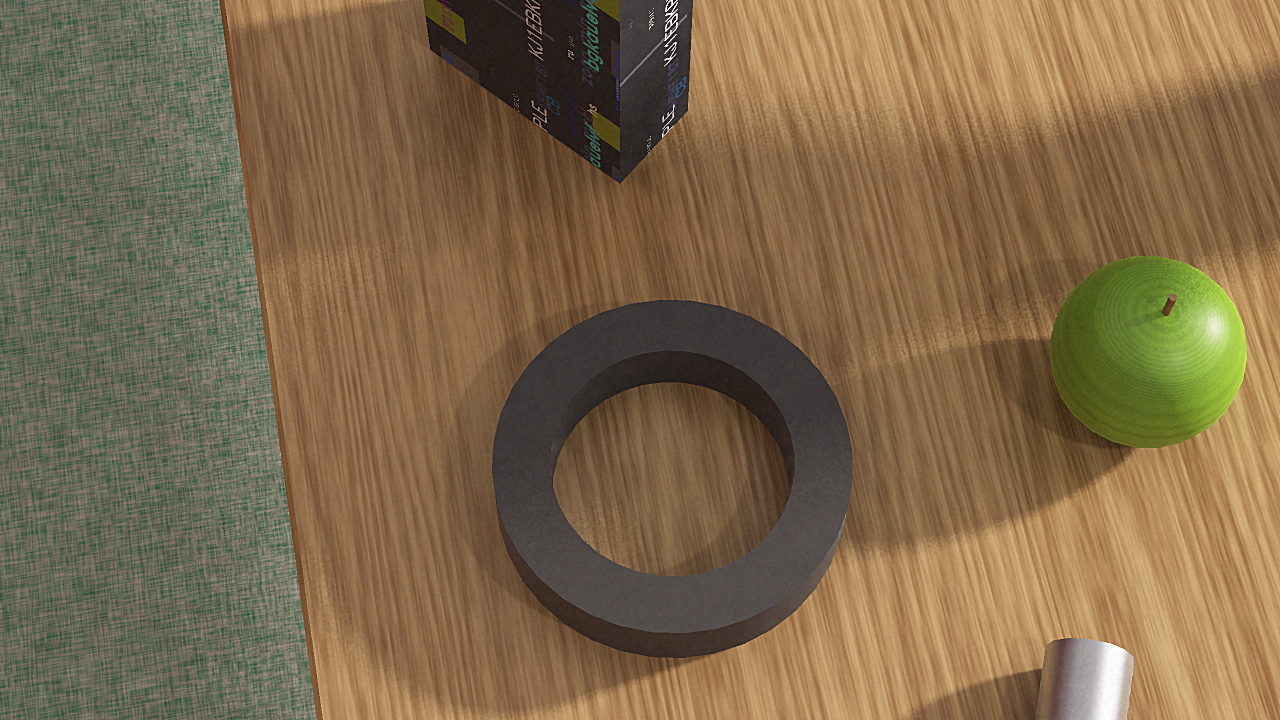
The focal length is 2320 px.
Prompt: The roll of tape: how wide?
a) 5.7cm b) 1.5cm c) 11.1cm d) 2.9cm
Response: c) 11.1cm

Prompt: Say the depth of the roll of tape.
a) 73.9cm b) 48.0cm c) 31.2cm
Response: a) 73.9cm

